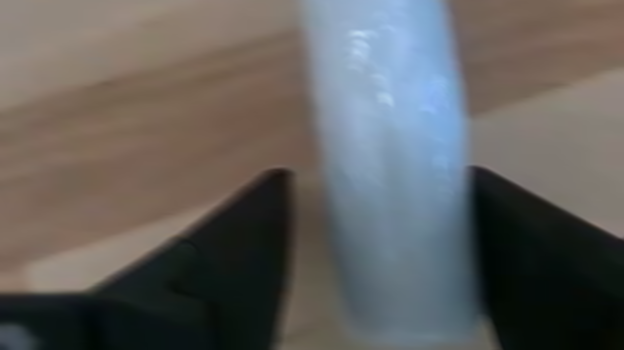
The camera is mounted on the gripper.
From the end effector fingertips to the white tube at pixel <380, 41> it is 0.032 m.
